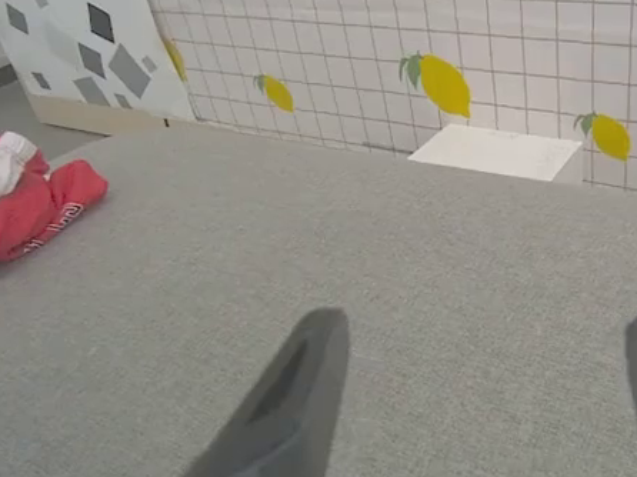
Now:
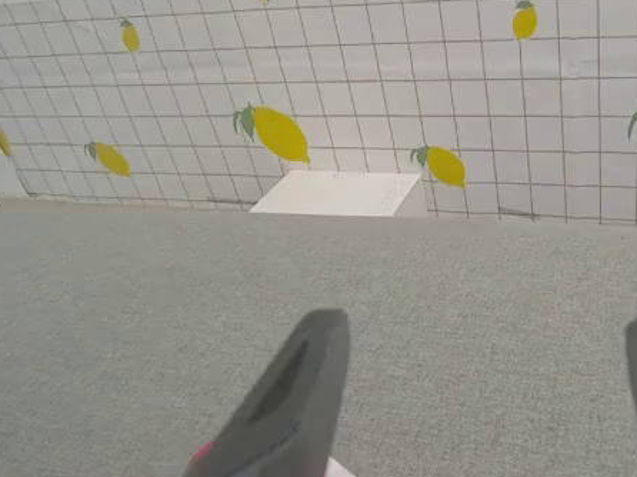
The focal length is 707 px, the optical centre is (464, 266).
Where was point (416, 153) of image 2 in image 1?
[581, 120]
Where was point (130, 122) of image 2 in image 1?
[299, 58]
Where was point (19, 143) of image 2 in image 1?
[193, 68]
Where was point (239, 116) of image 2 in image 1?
[406, 63]
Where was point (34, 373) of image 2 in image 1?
[226, 302]
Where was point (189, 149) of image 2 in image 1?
[352, 91]
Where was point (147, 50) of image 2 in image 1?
out of view
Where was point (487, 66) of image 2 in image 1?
out of view
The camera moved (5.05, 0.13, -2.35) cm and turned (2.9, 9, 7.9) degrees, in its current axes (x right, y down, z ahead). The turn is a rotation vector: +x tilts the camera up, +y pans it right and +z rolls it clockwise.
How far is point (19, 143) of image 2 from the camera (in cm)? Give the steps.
In image 1: (193, 68)
Lens distortion: too large to triangulate
Depth ≈ 122.3 cm
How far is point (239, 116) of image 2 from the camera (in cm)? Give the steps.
In image 1: (406, 63)
Lens distortion: small
Corrected for the turn = (406, 63) rotated by (-2.9, -9, -7.9) degrees = (268, 114)
Disparity in x = 268 - 239 = 29 px
Pixels from centre = 268 - 464 = -196 px
Depth = (focal length × move right - pixels from centre × move ahead) / disparity = (707 × 5.05 - (-196) × (-2.35)) / 29 = (3570.35 - 460.6) / 29 = 3109.75 / 29 = 107.2 cm
